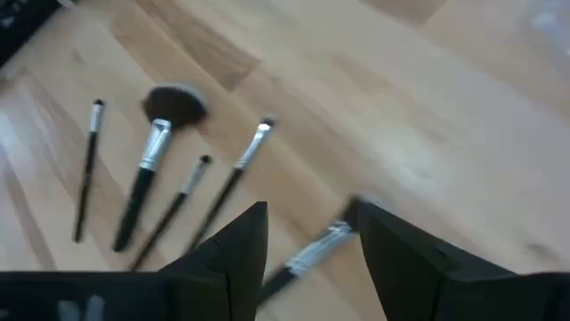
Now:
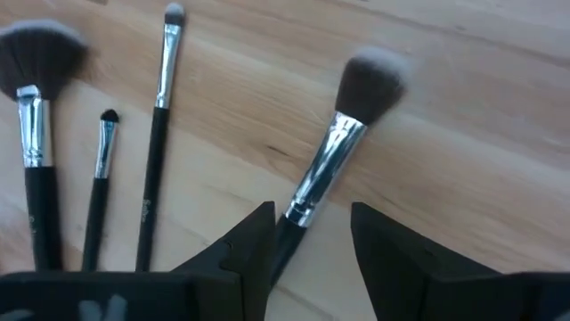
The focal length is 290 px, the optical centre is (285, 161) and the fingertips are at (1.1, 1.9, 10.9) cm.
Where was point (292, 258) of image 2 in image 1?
[279, 291]
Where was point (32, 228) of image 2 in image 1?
[128, 206]
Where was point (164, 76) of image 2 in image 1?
[248, 150]
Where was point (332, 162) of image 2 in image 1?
[327, 246]
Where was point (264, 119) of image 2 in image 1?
[296, 203]
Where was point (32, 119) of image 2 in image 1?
[156, 139]
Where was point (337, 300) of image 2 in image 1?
out of view
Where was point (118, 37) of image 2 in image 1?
[230, 116]
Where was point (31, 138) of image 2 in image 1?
[151, 150]
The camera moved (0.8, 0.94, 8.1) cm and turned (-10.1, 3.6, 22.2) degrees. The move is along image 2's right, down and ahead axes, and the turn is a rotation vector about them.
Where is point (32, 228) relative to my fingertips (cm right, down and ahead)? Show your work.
Same point in image 1: (128, 206)
Lens distortion: small
Corrected for the turn = (128, 206) rotated by (10.1, -3.6, -22.2) degrees = (129, 216)
Disparity in x = 129 - 32 = 97 px
Pixels from centre = 129 - 285 = -156 px
Depth = (focal length × move right - pixels from centre × move ahead) / disparity = (290 × 0.8 - (-156) × 8.1) / 97 = (232 - (-1263.6)) / 97 = 1495.6 / 97 = 15.4 cm
Right of the camera ≈ -13.6 cm
Down from the camera ≈ 3.6 cm
From the fingertips = (right, down, depth) - fingertips = (-13.6, 3.6, 15.4) - (1.1, 1.9, 10.9) = (-14.7, 1.7, 4.5) cm
Would the fingertips close on that exact spot? no
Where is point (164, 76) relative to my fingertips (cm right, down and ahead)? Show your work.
Same point in image 1: (248, 150)
Lens distortion: small
Corrected for the turn = (248, 150) rotated by (10.1, -3.6, -22.2) degrees = (217, 118)
Disparity in x = 217 - 164 = 53 px
Pixels from centre = 217 - 285 = -68 px
Depth = (focal length × move right - pixels from centre × move ahead) / disparity = (290 × 0.8 - (-68) × 8.1) / 53 = (232 - (-550.8)) / 53 = 782.8 / 53 = 14.8 cm
Right of the camera = (x - centre x) × depth / focal length = (164 - 285) × 14.8 / 290 = -6.2 cm
Down from the camera = (y - centre y) × depth / focal length = (76 - 161) × 14.8 / 290 = -4.3 cm
From the fingertips = (right, down, depth) - fingertips = (-6.2, -4.3, 14.8) - (1.1, 1.9, 10.9) = (-7.3, -6.2, 3.9) cm
Would the fingertips close on that exact spot? no
